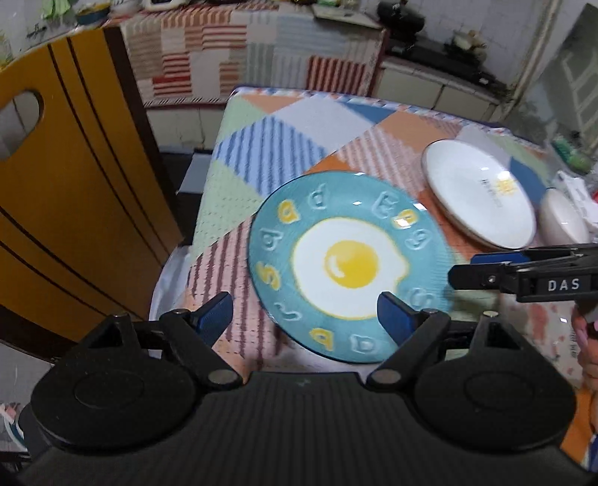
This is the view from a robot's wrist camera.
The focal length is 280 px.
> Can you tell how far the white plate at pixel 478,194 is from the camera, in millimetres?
355 mm
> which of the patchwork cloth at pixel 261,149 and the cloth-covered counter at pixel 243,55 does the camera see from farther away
The cloth-covered counter
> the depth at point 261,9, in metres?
0.873 m
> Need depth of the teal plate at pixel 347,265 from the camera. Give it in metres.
0.263 m
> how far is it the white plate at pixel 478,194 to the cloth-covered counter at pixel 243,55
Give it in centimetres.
105.0 cm
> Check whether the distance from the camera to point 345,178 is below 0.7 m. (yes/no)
Yes
